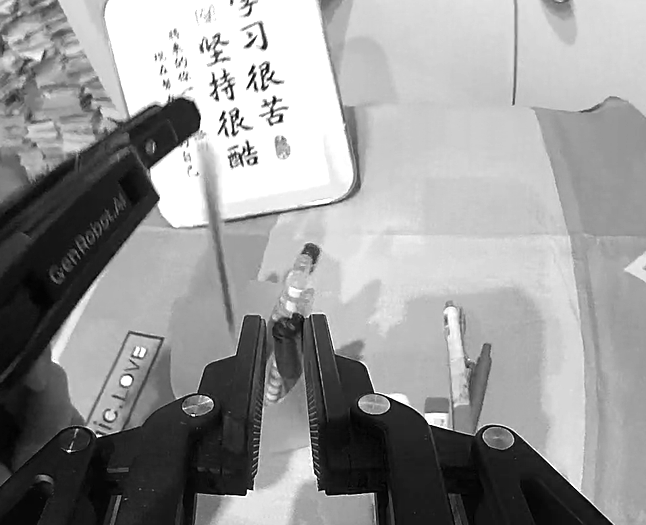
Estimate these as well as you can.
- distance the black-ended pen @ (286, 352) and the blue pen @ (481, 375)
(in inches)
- 6.4 in
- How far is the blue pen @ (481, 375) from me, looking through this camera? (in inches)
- 9.5 in
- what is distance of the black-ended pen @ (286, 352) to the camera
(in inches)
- 5.3 in
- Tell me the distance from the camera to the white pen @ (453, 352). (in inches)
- 9.8 in
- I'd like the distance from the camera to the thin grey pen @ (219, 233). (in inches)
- 14.4 in
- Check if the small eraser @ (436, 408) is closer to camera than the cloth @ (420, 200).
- Yep
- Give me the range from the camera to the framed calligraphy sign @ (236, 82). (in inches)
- 12.3 in
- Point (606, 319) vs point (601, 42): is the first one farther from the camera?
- Nope
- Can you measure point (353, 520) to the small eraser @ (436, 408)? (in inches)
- 3.3 in
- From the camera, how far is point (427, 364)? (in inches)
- 10.2 in
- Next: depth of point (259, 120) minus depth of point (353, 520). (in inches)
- 4.7 in
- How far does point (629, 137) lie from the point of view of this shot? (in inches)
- 13.1 in
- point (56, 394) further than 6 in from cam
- Nope
